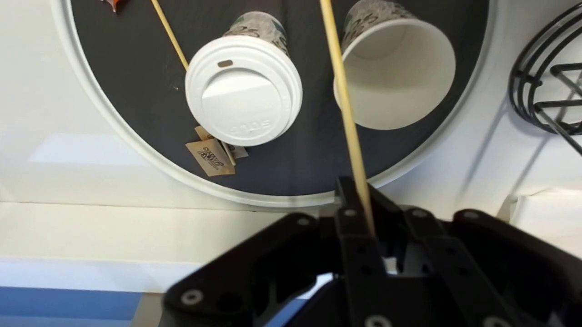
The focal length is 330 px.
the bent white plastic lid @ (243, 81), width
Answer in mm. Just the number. 90
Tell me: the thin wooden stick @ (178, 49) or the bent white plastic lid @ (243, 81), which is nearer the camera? bent white plastic lid
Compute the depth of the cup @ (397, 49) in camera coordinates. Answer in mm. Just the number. 329
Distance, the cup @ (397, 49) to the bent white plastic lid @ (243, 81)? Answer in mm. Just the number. 169
